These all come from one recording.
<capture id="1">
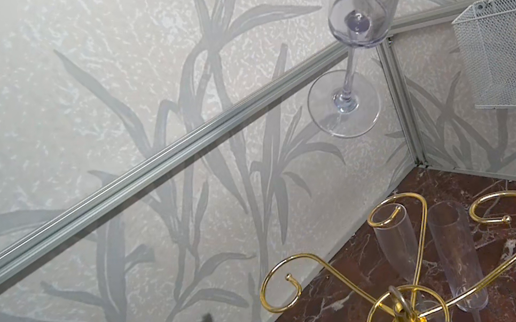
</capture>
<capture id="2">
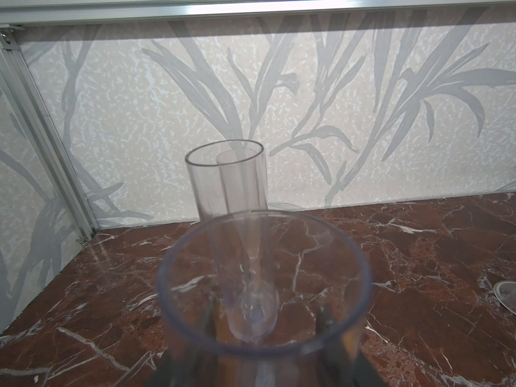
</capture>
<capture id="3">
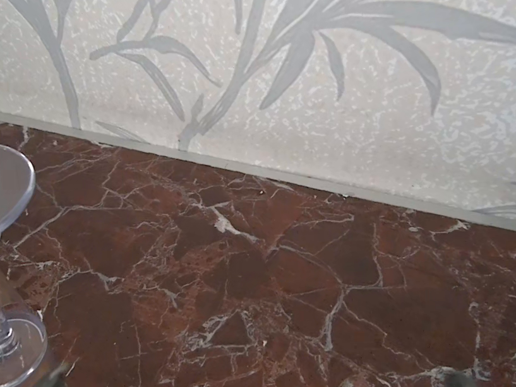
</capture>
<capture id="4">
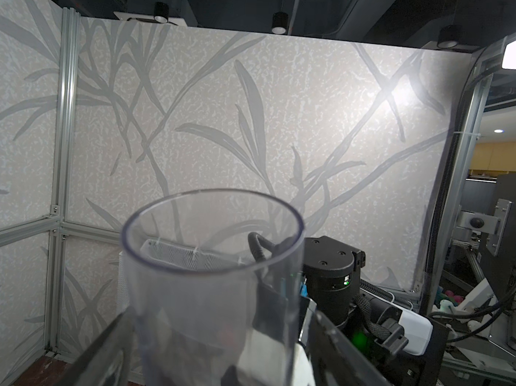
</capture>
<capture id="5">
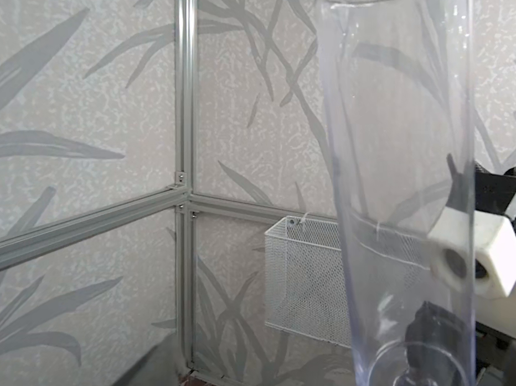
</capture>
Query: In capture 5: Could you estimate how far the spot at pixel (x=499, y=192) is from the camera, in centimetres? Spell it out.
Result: fifteen centimetres
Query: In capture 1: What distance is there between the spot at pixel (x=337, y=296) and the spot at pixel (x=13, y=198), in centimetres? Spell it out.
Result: fifty-six centimetres
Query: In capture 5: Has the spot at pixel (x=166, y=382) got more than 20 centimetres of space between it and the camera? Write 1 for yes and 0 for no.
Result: 0
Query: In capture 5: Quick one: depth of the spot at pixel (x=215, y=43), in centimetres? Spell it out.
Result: eighty-one centimetres
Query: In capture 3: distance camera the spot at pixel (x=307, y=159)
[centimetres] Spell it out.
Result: sixty-eight centimetres
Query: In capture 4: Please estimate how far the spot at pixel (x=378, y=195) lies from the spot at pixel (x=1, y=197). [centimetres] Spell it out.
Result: ninety-four centimetres
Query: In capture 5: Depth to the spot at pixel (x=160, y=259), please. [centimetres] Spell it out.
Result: ninety-one centimetres
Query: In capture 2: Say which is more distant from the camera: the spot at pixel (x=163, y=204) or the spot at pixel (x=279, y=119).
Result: the spot at pixel (x=163, y=204)
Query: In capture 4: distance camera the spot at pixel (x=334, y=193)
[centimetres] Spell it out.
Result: sixty-nine centimetres
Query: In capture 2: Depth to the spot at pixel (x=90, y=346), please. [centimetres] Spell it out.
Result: twenty-nine centimetres
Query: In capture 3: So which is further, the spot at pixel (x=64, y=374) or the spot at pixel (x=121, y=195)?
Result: the spot at pixel (x=121, y=195)
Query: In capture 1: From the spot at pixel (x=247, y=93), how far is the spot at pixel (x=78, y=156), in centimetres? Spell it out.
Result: thirty-one centimetres
